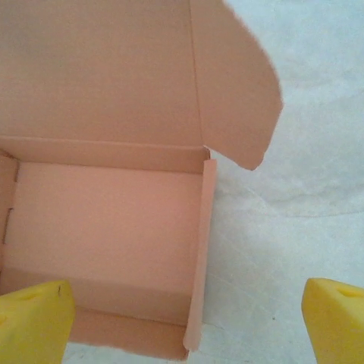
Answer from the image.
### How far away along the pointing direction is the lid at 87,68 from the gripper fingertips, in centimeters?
5.4cm

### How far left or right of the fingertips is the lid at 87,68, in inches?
1.5in to the left

